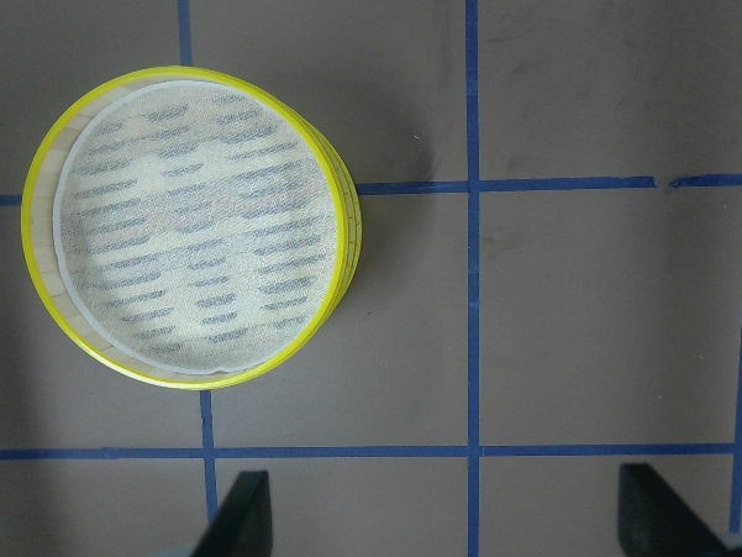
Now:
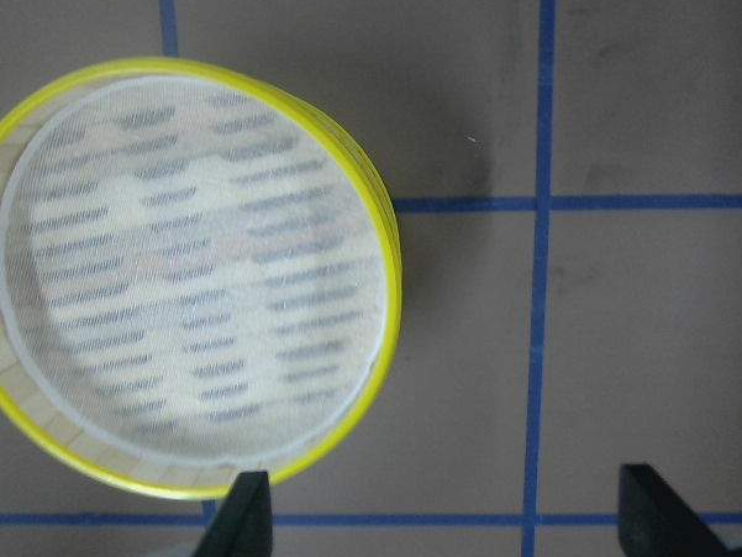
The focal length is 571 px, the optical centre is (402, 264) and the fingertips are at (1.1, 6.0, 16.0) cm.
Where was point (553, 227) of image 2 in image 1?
[483, 205]
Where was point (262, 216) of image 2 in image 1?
[250, 184]
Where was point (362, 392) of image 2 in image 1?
[320, 306]
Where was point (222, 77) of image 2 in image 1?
[223, 79]
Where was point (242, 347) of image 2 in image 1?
[234, 283]
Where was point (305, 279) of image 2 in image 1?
[282, 230]
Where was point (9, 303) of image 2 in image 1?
[62, 250]
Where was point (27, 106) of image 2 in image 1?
[84, 100]
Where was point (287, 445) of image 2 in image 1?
[265, 357]
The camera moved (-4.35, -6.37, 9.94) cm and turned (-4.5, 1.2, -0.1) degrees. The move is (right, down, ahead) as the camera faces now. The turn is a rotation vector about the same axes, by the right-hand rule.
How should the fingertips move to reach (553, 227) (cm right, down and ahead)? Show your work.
Same point in image 1: (483, 205)
Lens distortion: small
Corrected for the turn = (483, 205) rotated by (4.5, -1.2, 0.1) degrees = (472, 160)
Parallax in x = 472 - 553 = -81 px
Pixels from centre = 472 - 402 = 70 px
Depth = (focal length * move right - pixels from centre * move ahead) / parallax = (571 * (-4.35) - 70 * 9.94) / (-81) = (-2483.85 - 695.8) / (-81) = -3179.65 / (-81) = 39.3 cm
Right of the camera = (x - centre x) * depth / focal length = (553 - 402) * 39.3 / 571 = 10.4 cm
Down from the camera = (y - centre y) * depth / focal length = (227 - 264) * 39.3 / 571 = -2.5 cm
Offset = (right, down, depth) - fingertips = (10.4, -2.5, 39.3) - (1.1, 6.0, 16.0) = (9.3, -8.5, 23.3) cm
Between the fingers? no
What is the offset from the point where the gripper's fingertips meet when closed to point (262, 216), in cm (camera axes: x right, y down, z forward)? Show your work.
Same point in image 1: (250, 184)
Lens distortion: small
Corrected for the turn = (250, 184) rotated by (4.5, -1.2, 0.1) degrees = (235, 137)
Parallax in y = 137 - 216 = -79 px
Pixels from centre = 137 - 264 = -127 px
Depth = (focal length * move down - pixels from centre * move ahead) / parallax = (571 * (-6.37) - (-127) * 9.94) / (-79) = (-3637.27 - (-1262.38)) / (-79) = -2374.89 / (-79) = 30.1 cm
Right of the camera = (x - centre x) * depth / focal length = (262 - 402) * 30.1 / 571 = -7.4 cm
Down from the camera = (y - centre y) * depth / focal length = (216 - 264) * 30.1 / 571 = -2.5 cm
Offset = (right, down, depth) - fingertips = (-7.4, -2.5, 30.1) - (1.1, 6.0, 16.0) = (-8.5, -8.5, 14.1) cm
Between the fingers? no
